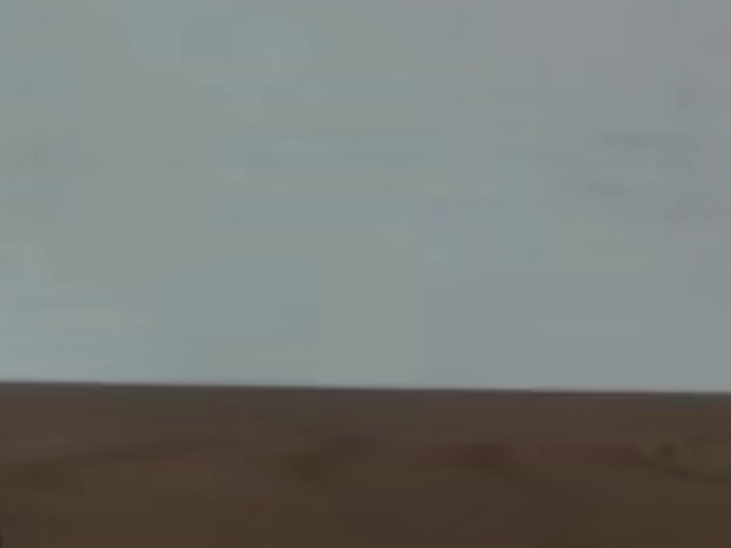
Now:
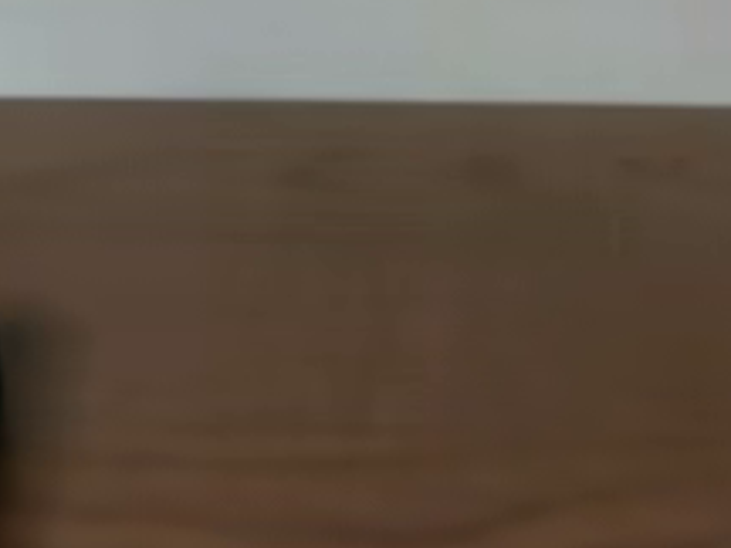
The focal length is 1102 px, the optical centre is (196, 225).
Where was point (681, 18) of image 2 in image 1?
[657, 311]
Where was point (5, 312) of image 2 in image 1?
out of view
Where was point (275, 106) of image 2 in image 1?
[276, 391]
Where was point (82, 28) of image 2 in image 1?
[94, 317]
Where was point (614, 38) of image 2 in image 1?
[594, 329]
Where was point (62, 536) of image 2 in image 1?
out of view
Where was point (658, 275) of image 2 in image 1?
out of view
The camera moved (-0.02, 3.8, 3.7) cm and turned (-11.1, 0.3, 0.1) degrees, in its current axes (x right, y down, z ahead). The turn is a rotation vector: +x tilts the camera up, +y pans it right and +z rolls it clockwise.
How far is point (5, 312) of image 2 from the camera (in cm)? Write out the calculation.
Same point in image 1: out of view, so can't triangulate
Estimated depth ≈ 44.2 cm
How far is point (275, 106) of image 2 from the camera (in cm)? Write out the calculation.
Same point in image 1: (276, 391)
Lens distortion: small
With the camera's turn undone = (276, 391) rotated by (11.1, -0.3, -0.1) degrees = (270, 176)
Parallax in y = 176 - 106 = 70 px
Pixels from centre = 176 - 225 = -49 px
Depth = (focal length * move down - pixels from centre * move ahead) / parallax = (1102 * 3.8 - (-49) * 3.7) / 70 = (4187.6 - (-181.3)) / 70 = 4368.9 / 70 = 62.4 cm
